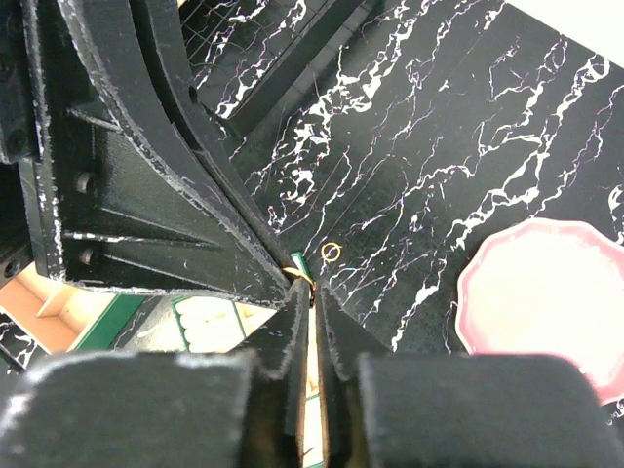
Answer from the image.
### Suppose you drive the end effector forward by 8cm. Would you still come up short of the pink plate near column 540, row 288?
yes

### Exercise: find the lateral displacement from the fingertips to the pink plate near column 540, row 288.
right by 9.5in

